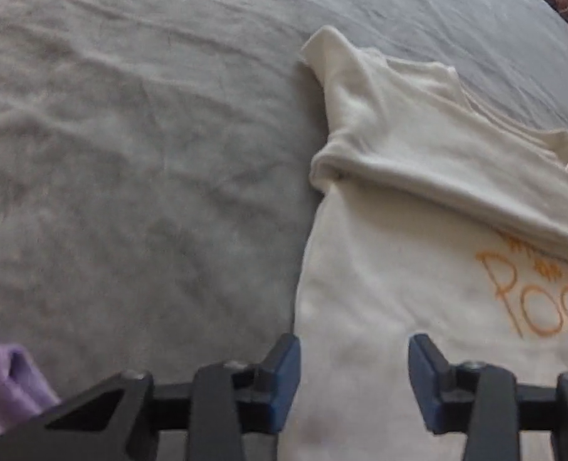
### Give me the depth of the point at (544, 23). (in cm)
69.0 centimeters

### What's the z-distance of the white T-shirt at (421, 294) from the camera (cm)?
22.0 centimeters

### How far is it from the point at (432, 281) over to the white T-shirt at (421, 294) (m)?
0.012 meters

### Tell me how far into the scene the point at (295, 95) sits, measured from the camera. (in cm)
28.1 centimeters

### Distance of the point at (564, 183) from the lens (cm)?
32.8 centimeters

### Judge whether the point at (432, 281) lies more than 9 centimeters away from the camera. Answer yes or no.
yes

